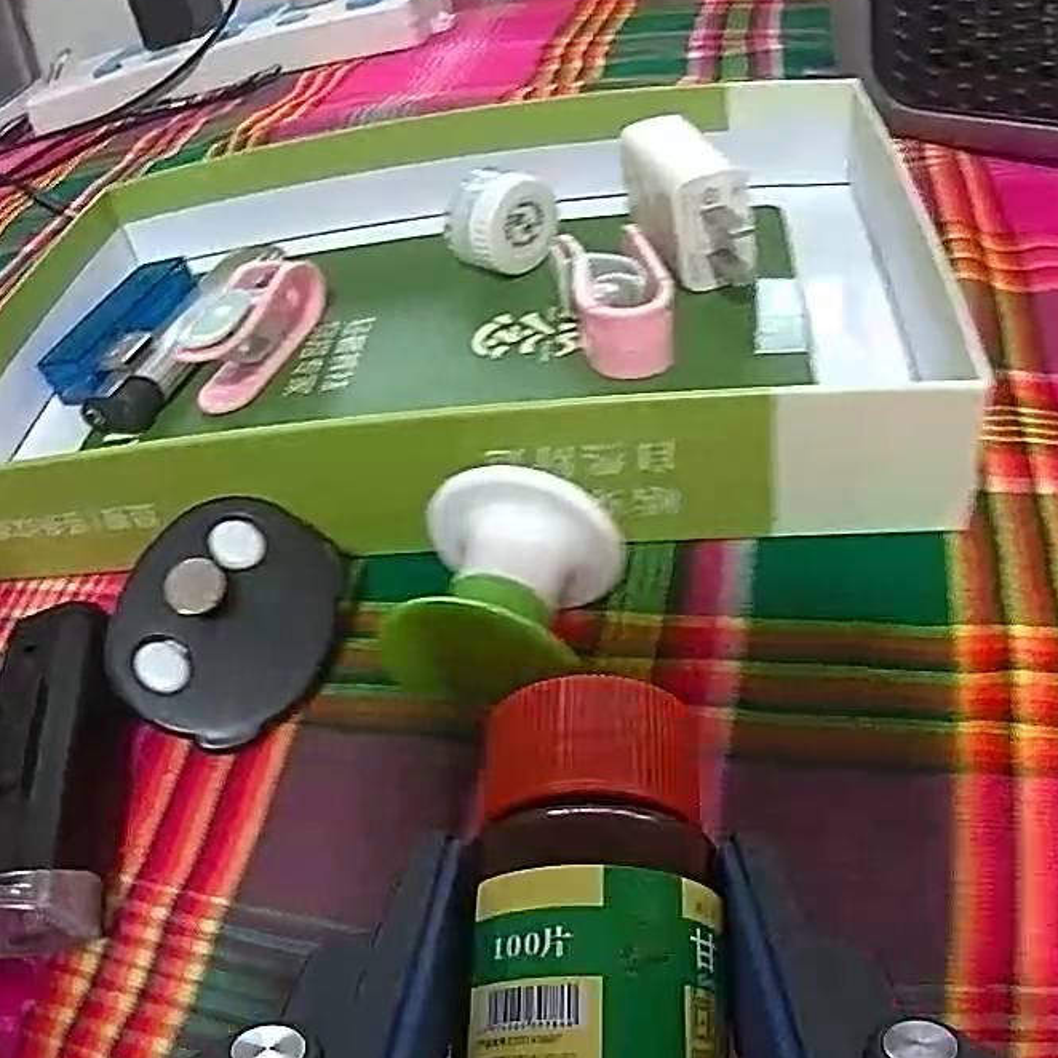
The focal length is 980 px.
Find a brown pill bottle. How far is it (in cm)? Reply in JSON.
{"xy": [600, 1017], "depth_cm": 9.1}
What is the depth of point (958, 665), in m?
0.157
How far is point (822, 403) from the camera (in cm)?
15.5
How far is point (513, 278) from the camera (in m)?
0.252
